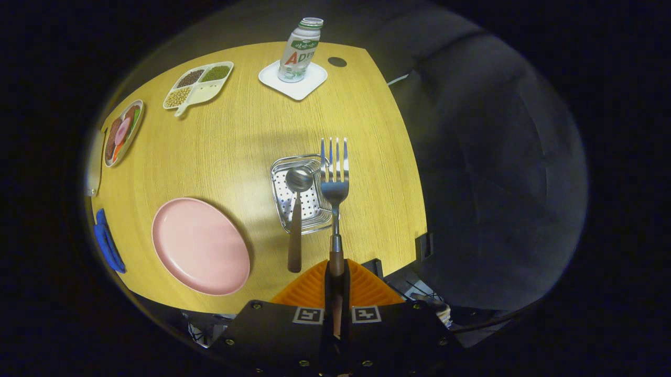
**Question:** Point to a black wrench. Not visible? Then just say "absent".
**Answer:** absent

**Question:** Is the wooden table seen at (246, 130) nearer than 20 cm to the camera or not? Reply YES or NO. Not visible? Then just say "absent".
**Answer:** NO

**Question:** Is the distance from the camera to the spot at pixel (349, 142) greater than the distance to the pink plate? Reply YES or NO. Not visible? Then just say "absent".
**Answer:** YES

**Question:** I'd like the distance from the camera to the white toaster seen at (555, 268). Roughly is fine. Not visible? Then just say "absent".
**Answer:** absent

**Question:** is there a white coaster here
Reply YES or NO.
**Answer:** YES

